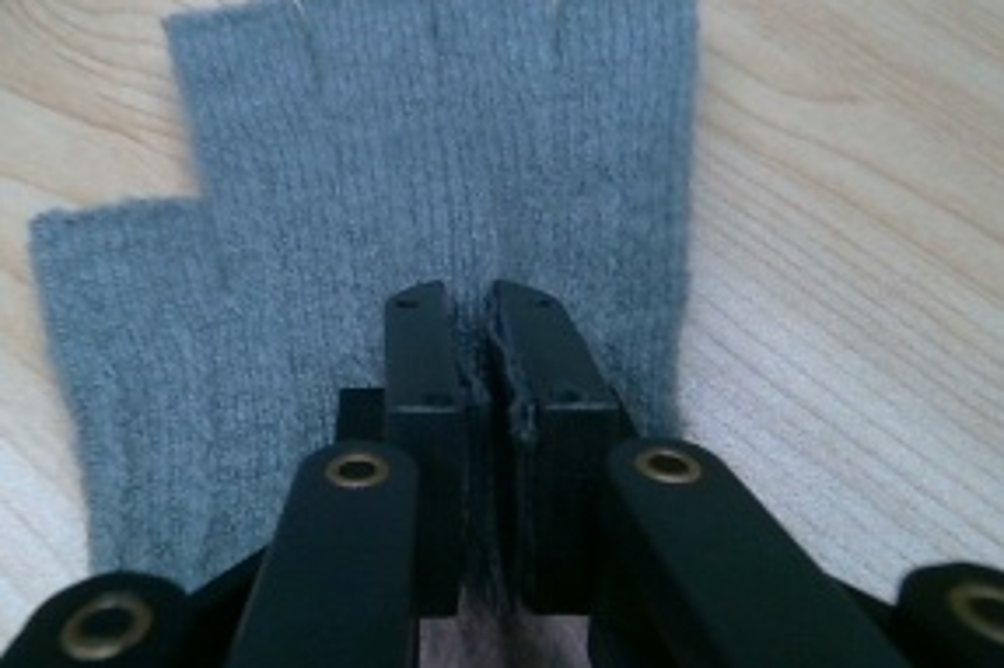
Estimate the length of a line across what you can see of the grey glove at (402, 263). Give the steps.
Physical size ≈ 9.6 cm
Endpoints: (46, 323), (688, 216)
Apparent size = √((688 − 46)² + (323 − 216)²) = 651 px
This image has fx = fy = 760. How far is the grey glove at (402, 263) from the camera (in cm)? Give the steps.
Distance = focal length × physical size / apparent size = 760 × 9.6 / 651 = 11.2 cm
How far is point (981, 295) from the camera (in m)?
0.12
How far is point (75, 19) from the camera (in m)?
0.15
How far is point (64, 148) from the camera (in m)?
0.14
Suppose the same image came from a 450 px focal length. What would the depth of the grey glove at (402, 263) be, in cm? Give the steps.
Distance = focal length × physical size / apparent size = 450 × 9.6 / 651 = 6.6 cm
